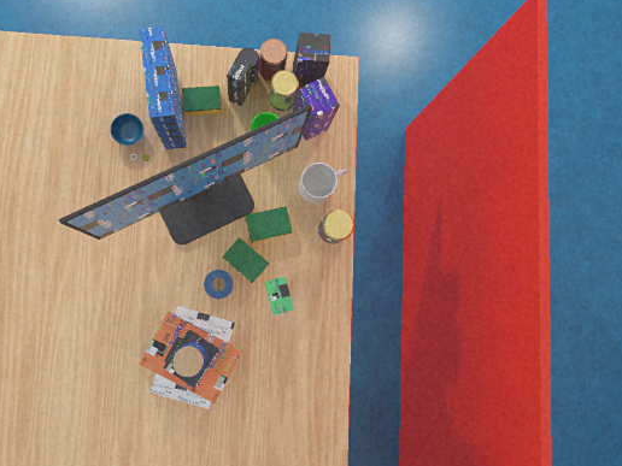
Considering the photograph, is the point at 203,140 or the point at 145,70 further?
the point at 203,140

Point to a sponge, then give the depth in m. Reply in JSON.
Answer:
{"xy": [268, 224], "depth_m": 1.558}

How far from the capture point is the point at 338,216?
1.493 meters

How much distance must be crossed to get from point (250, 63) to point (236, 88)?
68 mm

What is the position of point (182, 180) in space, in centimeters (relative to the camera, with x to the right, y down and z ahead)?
(-25.3, -10.5, 124.8)

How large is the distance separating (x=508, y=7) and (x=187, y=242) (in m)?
1.646

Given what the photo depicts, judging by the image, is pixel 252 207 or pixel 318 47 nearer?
pixel 318 47

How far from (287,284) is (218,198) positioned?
0.899 feet

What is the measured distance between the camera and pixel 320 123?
1495 mm

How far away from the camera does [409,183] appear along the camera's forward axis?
2.251 meters

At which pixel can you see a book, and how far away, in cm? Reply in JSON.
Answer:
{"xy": [169, 343], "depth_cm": 149.9}

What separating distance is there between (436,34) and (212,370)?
5.145ft

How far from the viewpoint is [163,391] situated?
4.917ft

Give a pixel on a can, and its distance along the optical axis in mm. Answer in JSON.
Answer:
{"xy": [335, 226], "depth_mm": 1489}

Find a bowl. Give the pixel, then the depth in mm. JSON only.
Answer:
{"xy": [127, 129], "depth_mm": 1567}

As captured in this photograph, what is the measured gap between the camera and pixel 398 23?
238.4 centimetres

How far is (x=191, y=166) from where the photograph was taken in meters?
1.177

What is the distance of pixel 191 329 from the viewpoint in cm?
150.8

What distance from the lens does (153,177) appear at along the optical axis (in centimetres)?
114.3

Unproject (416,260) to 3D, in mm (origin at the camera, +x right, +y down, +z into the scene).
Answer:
(349, 92, 2111)

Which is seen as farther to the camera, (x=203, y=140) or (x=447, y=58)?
(x=447, y=58)
